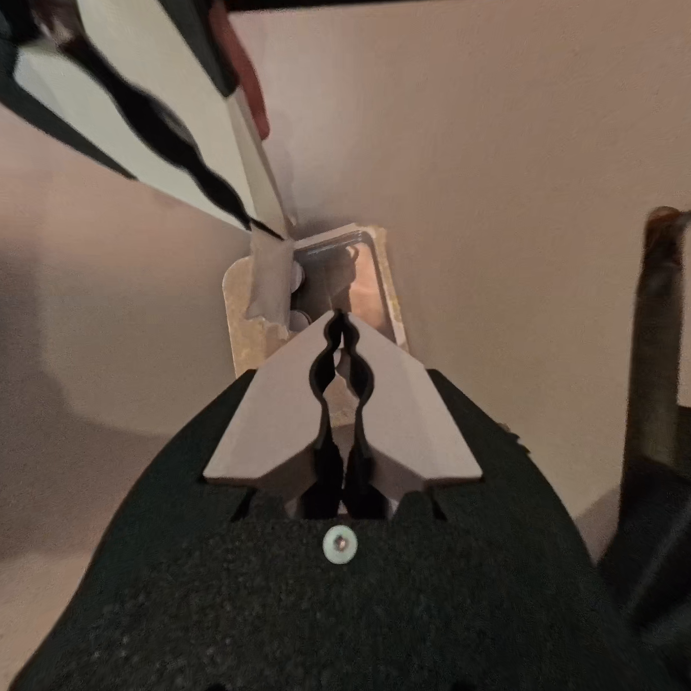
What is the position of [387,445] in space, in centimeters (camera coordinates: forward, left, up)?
(7.1, -1.0, -2.4)

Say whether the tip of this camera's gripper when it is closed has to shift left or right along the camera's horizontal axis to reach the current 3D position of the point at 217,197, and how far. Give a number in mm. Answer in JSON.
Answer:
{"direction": "left", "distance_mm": 58}

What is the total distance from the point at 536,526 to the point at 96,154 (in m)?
0.189

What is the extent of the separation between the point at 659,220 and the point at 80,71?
28.9 centimetres

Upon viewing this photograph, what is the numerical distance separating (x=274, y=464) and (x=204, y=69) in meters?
0.122

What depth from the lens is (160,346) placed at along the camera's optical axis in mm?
223

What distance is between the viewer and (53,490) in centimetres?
22.4

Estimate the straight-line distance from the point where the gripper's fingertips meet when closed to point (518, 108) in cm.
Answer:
19.4

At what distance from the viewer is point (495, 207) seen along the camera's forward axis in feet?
0.634

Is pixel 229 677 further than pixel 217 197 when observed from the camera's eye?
No

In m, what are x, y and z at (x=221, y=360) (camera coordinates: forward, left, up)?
(0.213, 0.091, -0.011)

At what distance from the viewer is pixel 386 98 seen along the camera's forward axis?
8.43 inches

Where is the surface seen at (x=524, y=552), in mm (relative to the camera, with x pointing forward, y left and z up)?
(52, -32, -37)

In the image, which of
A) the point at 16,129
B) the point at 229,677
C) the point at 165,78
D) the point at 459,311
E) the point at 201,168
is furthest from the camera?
the point at 16,129

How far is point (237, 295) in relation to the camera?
0.208 m

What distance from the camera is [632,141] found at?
183 mm

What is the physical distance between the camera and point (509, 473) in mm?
65

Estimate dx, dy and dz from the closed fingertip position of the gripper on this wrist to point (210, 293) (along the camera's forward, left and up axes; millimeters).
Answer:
(69, 102, 24)

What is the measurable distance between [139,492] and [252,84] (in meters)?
0.149

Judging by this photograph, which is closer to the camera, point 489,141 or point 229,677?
point 229,677

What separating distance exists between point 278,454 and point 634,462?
8.18 inches

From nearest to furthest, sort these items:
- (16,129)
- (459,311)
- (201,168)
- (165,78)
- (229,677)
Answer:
(229,677) → (165,78) → (201,168) → (459,311) → (16,129)

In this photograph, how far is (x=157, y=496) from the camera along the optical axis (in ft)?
0.199

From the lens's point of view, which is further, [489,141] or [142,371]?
[142,371]

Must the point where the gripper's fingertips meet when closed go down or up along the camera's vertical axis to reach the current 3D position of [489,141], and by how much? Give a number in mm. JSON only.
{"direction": "up", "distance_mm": 124}

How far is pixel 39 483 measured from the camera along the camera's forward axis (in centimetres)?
22.6

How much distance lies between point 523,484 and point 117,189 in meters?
0.337
